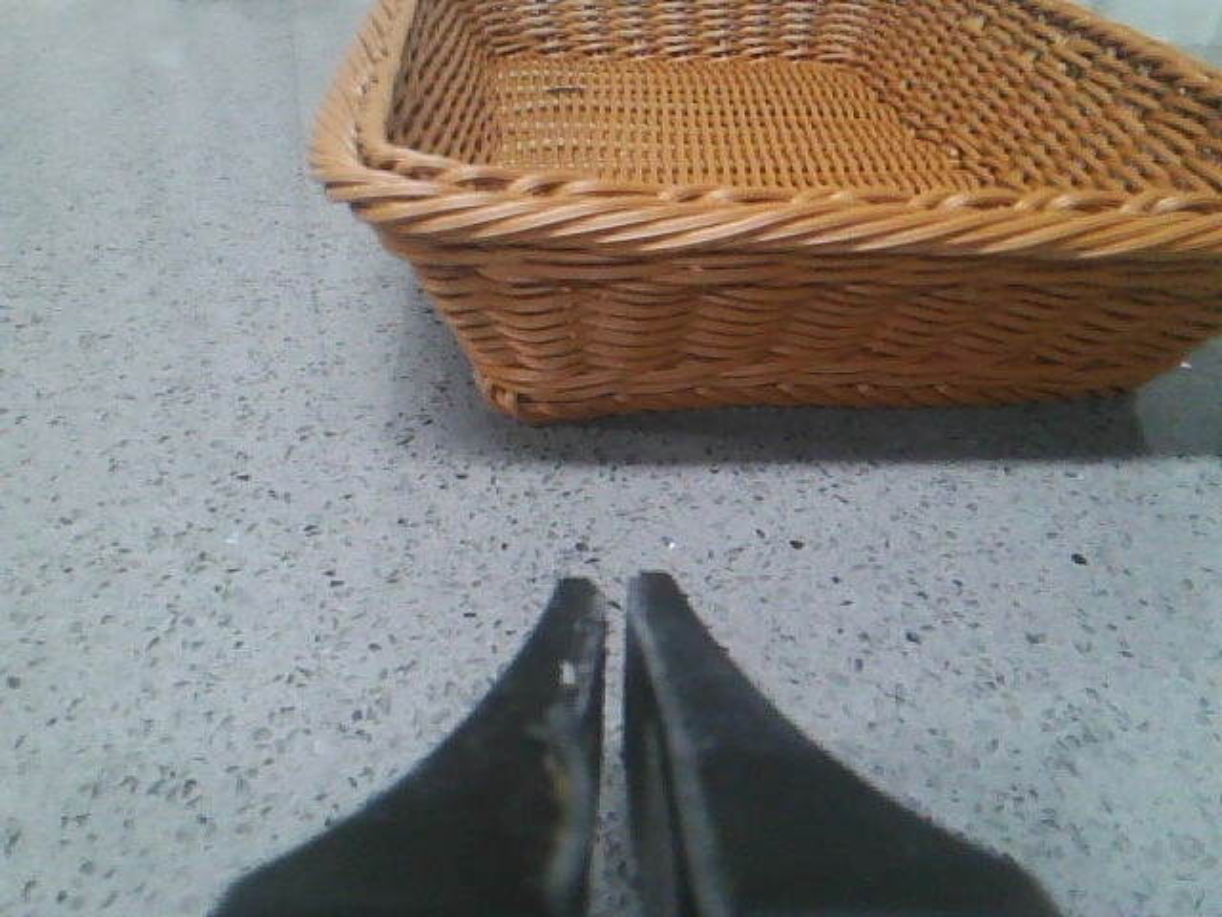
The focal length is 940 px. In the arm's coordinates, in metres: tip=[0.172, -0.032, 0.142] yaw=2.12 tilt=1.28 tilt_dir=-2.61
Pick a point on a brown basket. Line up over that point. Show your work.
Brown basket: at (659, 205)
Going straight down, the gripper lands at: (581, 854)
Gap right in the image ≈ 0.006 m
Gap up in the image ≈ 0.084 m
Image right, in the arm's axes = (cos(yaw), sin(yaw)) = (cos(2.12), sin(2.12)) = (-0.522, 0.853)
Image up, in the arm's axes = (-sin(yaw), cos(yaw)) = (-0.853, -0.522)
Move = gap right * image right + gap up * image up = 0.006 * (-0.522, 0.853) + 0.084 * (-0.853, -0.522) = (-0.075, -0.039) m
New position = tip + move = (0.172, -0.032) + (-0.075, -0.039) = (0.097, -0.071) m
Length of the move = sqrt((-0.075)^2 + (-0.039)^2) = 0.085 m
Lined up to begin with (within 0.02 m)? 0.085 >= 0.02, so no
